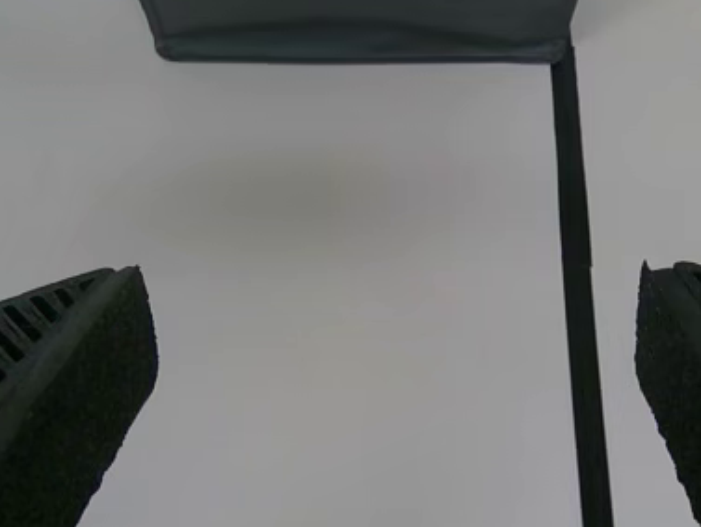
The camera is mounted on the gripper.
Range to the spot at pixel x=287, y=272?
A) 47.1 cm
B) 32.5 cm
A
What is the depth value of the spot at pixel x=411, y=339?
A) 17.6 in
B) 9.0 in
A
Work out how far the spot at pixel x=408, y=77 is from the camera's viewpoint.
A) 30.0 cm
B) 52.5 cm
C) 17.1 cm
B
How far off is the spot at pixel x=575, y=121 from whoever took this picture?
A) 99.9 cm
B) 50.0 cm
B
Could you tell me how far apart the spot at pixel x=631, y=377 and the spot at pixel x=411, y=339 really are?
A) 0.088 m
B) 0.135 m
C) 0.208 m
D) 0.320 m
B
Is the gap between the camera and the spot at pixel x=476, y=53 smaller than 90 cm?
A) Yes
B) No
A
